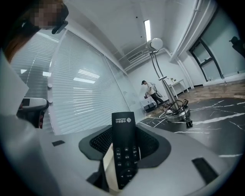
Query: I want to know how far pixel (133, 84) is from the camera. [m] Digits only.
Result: 3.533
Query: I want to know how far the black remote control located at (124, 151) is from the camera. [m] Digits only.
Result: 0.076
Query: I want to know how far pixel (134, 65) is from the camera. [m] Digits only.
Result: 3.098
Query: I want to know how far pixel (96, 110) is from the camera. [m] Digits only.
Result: 0.526
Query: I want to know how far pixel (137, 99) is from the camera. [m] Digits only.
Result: 2.602
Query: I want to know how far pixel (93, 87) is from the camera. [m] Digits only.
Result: 0.611
